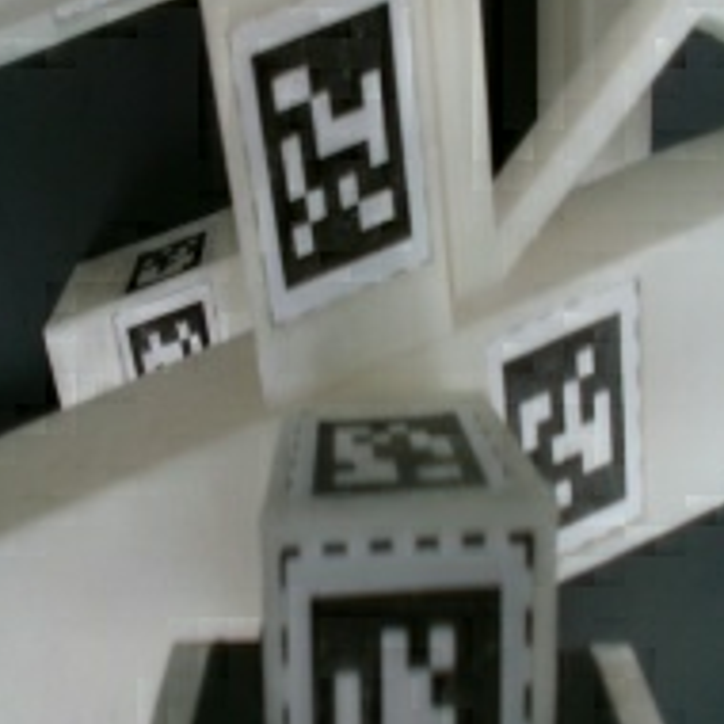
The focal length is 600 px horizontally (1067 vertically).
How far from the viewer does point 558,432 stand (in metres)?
0.11

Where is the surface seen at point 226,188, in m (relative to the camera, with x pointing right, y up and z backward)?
(-0.042, 0.031, -0.188)

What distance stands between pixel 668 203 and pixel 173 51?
0.13 metres

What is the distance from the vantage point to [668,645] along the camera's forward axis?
23.7cm

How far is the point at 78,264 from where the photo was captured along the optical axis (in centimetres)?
18.5

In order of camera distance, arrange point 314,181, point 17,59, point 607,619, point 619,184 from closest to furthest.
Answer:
point 314,181 < point 619,184 < point 17,59 < point 607,619

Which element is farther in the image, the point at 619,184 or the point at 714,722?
the point at 714,722

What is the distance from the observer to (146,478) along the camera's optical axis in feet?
0.32

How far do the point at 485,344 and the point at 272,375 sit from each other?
0.04 meters

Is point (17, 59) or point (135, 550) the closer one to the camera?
point (135, 550)

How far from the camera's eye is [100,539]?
0.10 meters

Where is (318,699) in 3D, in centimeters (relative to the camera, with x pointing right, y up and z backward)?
(-0.5, -2.0, -6.3)

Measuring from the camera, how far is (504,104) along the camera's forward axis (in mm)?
191

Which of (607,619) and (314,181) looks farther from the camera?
(607,619)

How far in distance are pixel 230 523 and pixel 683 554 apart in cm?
19.6

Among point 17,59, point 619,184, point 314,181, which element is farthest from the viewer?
point 17,59

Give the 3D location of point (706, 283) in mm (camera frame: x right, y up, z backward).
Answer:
(60, 8, -107)

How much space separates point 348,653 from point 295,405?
0.04 meters

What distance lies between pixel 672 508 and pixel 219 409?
0.08m

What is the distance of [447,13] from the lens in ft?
0.31

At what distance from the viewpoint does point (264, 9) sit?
0.285 feet

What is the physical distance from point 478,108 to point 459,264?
0.01 meters

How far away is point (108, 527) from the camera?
3.79 inches
